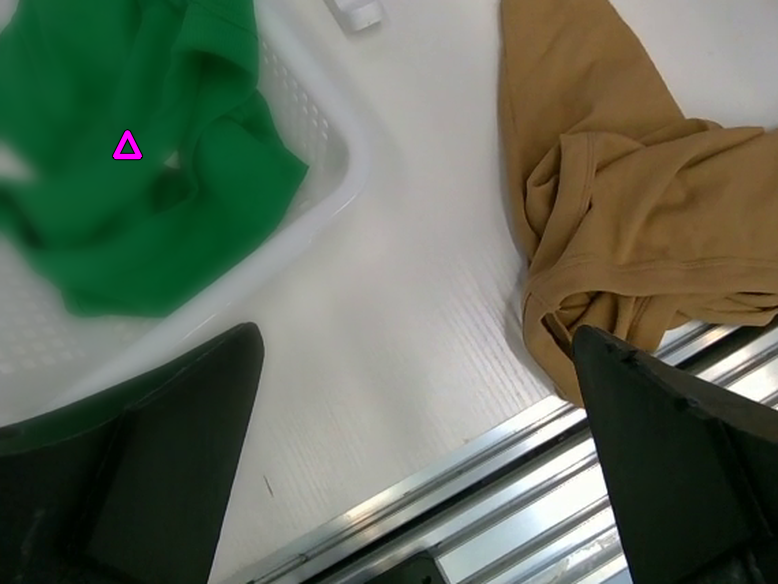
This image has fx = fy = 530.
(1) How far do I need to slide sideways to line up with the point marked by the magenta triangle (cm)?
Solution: left: 19.6 centimetres
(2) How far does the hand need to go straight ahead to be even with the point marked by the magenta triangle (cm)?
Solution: approximately 20.1 centimetres
